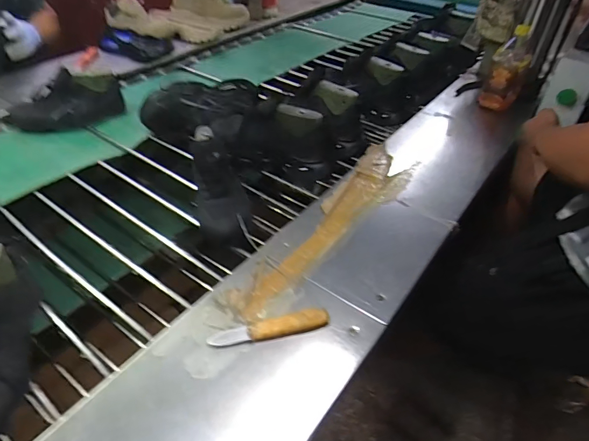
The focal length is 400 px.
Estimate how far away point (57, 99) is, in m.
0.940
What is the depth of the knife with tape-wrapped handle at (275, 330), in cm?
53.9
